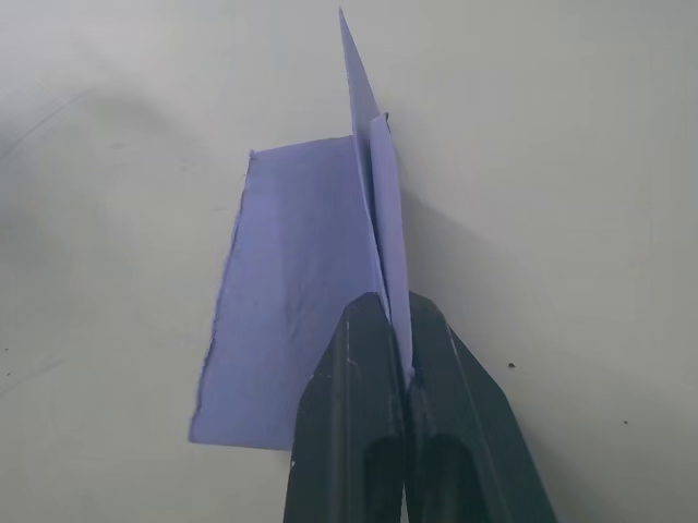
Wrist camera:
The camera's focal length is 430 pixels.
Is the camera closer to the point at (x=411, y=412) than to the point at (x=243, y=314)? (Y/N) Y
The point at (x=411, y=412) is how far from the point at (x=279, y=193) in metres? The distance is about 0.089 m.
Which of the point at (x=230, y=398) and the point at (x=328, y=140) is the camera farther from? That would be the point at (x=328, y=140).
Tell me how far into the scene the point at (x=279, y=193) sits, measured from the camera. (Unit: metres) Its depth is about 0.135 m.
